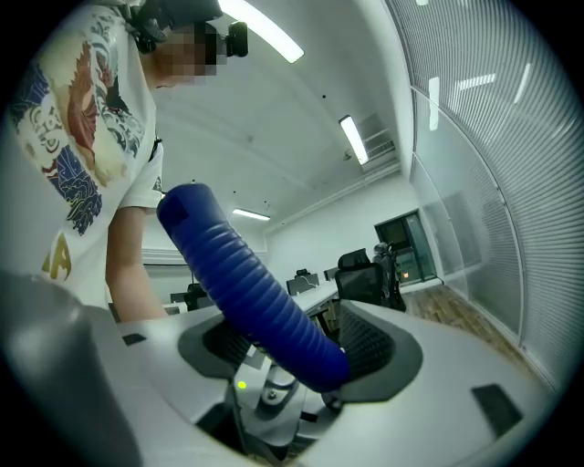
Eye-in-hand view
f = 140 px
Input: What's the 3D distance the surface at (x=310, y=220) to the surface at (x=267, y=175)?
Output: The direct distance between the surface at (x=310, y=220) and the surface at (x=267, y=175) works out to 1.95 m.
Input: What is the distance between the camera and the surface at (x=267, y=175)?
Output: The range from the camera to the surface at (x=267, y=175) is 3.34 m.
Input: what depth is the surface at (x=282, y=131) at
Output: Measured from the camera, the surface at (x=282, y=131) is 2.35 m away.
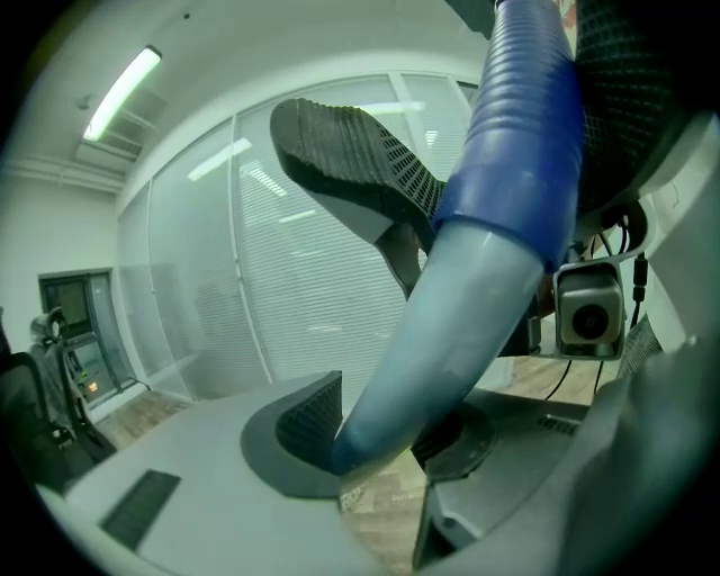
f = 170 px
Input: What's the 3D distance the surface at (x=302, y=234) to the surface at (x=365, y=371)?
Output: The direct distance between the surface at (x=302, y=234) and the surface at (x=365, y=371) works out to 0.92 m.
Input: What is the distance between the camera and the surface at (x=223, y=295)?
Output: The range from the camera to the surface at (x=223, y=295) is 0.96 m.
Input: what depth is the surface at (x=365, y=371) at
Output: Measured from the camera, the surface at (x=365, y=371) is 1.01 m away.
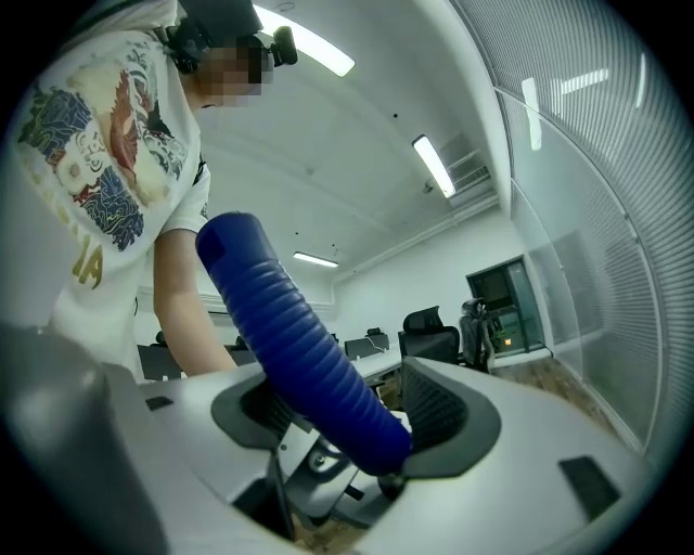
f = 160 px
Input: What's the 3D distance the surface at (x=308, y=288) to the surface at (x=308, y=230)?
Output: The direct distance between the surface at (x=308, y=288) and the surface at (x=308, y=230) works out to 2.07 m.
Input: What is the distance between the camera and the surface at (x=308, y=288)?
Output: The range from the camera to the surface at (x=308, y=288) is 5.17 m.
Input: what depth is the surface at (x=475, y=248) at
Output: Measured from the camera, the surface at (x=475, y=248) is 2.84 m away.
